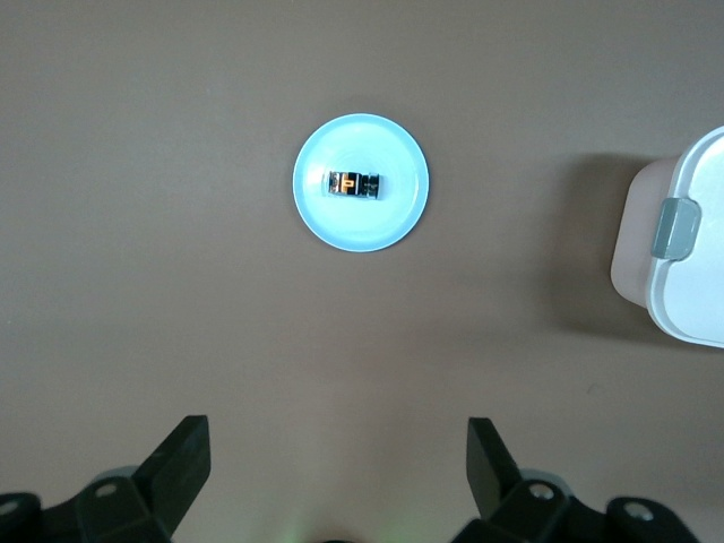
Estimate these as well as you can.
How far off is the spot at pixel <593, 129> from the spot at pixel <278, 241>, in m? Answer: Just about 0.463 meters.
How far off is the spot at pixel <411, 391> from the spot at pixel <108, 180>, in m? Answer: Just about 0.538 meters.
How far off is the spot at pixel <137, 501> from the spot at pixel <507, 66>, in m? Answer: Just about 0.638 meters.
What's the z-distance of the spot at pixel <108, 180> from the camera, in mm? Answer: It's about 623 millimeters away.
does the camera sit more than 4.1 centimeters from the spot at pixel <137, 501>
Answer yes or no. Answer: Yes.
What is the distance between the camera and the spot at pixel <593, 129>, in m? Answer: The camera is 0.595 meters from the spot at pixel <593, 129>.
